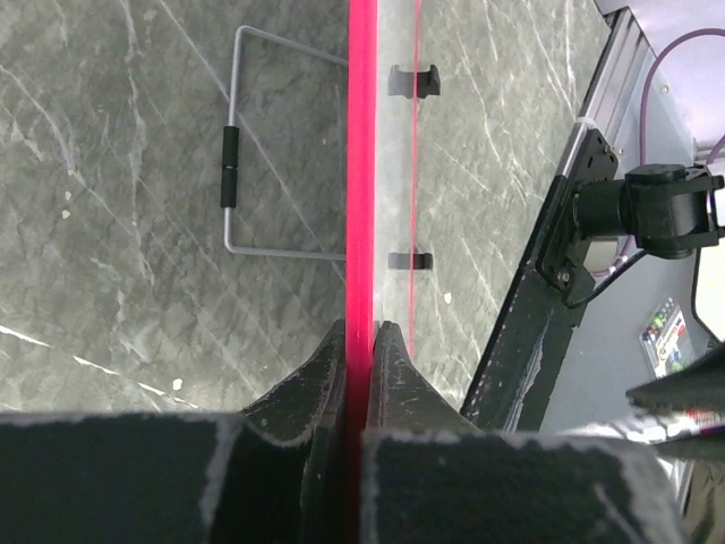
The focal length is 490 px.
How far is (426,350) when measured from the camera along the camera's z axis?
441 mm

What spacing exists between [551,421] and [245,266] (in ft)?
1.313

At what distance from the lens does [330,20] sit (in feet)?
1.233

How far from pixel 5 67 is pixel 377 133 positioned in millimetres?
260

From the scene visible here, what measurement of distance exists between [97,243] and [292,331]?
140 millimetres

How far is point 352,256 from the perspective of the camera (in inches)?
4.22

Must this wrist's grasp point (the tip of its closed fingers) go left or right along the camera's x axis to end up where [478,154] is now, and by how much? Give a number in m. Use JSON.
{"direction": "right", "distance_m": 0.112}

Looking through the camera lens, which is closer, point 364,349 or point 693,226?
point 364,349

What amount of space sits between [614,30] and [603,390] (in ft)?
1.525

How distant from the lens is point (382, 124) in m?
0.119

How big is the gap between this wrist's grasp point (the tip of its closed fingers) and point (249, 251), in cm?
21.2

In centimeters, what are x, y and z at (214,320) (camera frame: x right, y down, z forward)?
(-9.9, 3.2, 33.3)

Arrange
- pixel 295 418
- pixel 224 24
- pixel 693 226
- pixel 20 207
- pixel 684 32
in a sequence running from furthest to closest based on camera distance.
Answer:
pixel 684 32
pixel 693 226
pixel 224 24
pixel 20 207
pixel 295 418

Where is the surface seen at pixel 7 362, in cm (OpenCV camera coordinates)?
(-19.1, 4.9, 27.1)

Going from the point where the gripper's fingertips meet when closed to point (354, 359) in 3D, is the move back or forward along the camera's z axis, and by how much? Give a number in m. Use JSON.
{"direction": "back", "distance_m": 0.044}

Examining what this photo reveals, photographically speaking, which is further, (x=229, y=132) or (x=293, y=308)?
(x=293, y=308)

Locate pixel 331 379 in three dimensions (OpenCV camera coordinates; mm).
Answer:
(-6, 21, 96)

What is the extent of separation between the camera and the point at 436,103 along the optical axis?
43.9 cm

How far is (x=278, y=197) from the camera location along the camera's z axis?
0.357 meters

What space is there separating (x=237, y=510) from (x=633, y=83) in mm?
758

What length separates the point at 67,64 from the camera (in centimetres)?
28.2

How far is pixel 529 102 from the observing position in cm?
51.5

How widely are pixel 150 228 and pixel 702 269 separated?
2.606ft

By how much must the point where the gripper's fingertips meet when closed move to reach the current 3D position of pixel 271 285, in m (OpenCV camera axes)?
(-0.067, -0.009, 0.206)

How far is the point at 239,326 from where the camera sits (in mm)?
343

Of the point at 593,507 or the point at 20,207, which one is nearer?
the point at 593,507

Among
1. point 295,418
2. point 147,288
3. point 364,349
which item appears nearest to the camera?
point 295,418
